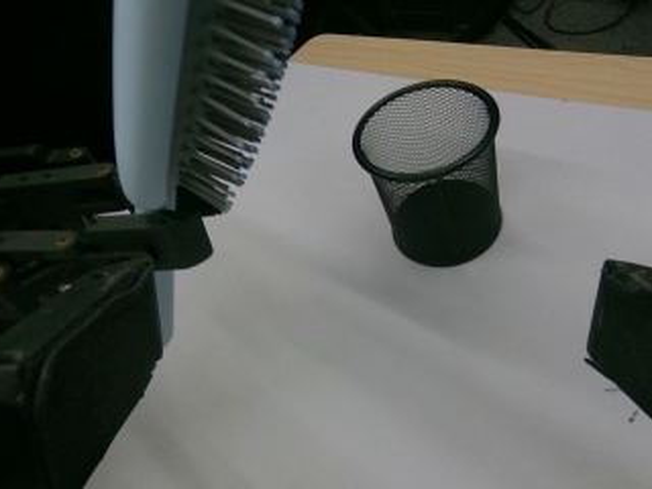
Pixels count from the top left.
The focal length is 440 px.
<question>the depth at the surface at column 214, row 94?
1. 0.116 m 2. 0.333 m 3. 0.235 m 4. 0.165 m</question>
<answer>1</answer>
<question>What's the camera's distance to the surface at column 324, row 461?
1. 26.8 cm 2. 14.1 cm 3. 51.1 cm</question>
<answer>1</answer>
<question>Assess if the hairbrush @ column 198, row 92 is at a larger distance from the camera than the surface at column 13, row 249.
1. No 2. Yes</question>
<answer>1</answer>
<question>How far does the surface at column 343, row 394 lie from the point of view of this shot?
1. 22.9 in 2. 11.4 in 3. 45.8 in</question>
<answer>2</answer>
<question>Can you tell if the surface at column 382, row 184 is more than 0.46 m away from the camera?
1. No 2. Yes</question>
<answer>1</answer>
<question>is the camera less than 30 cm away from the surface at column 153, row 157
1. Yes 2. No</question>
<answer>1</answer>
